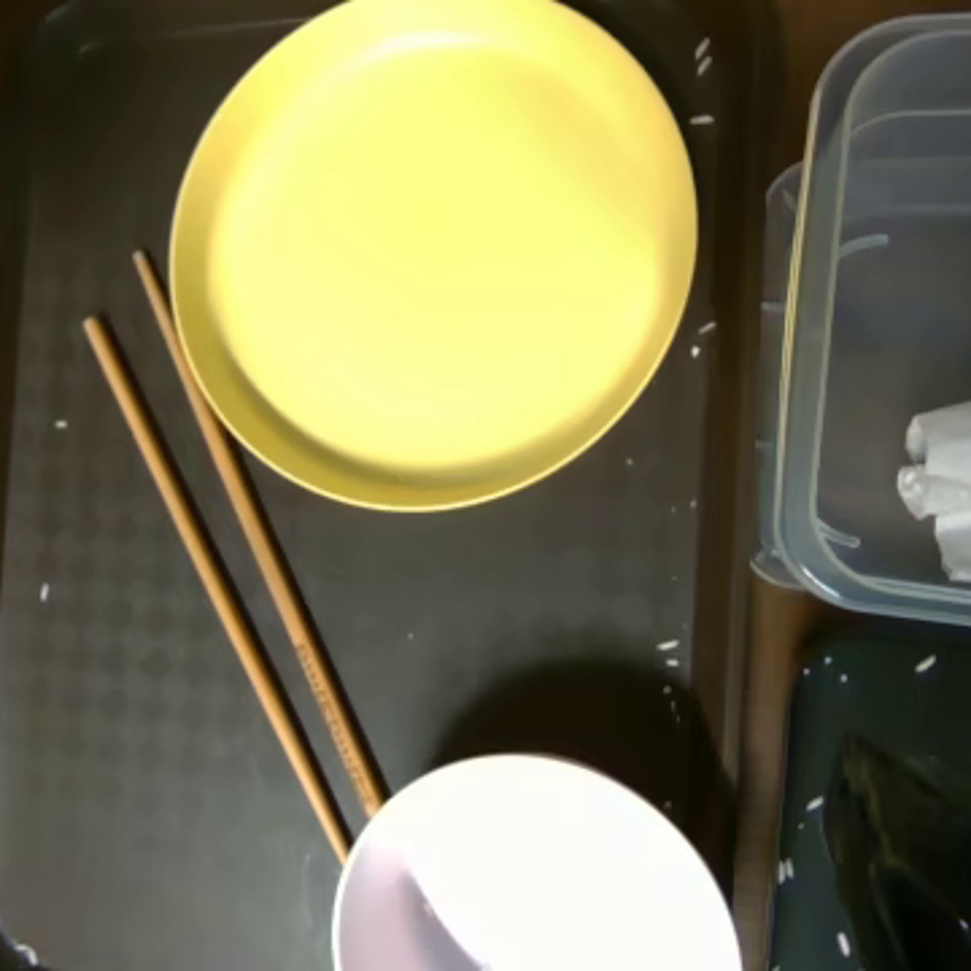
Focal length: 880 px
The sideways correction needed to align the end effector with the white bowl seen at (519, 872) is 5 cm to the right.
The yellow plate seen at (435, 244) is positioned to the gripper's right.
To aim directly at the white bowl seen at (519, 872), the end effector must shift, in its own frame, down.
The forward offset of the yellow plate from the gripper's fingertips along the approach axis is 25 cm.
